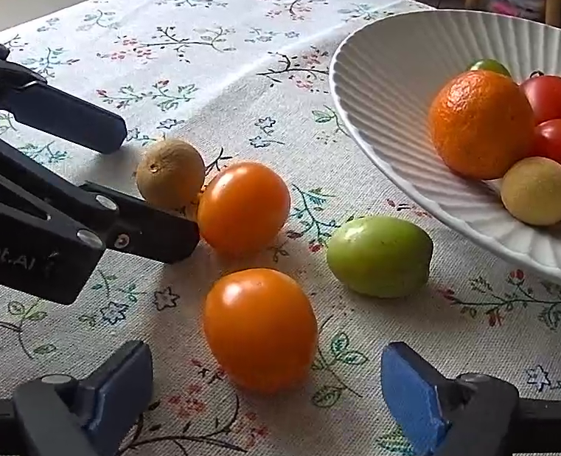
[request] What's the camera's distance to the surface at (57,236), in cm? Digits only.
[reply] 12.0
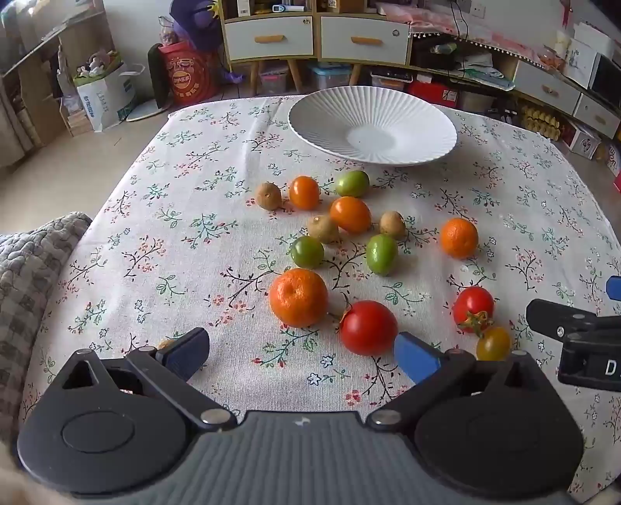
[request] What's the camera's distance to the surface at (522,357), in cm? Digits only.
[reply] 7.7
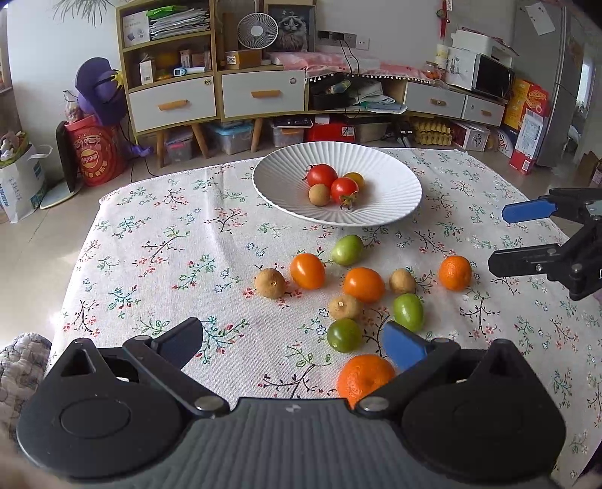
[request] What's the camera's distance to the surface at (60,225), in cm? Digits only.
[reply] 85.7
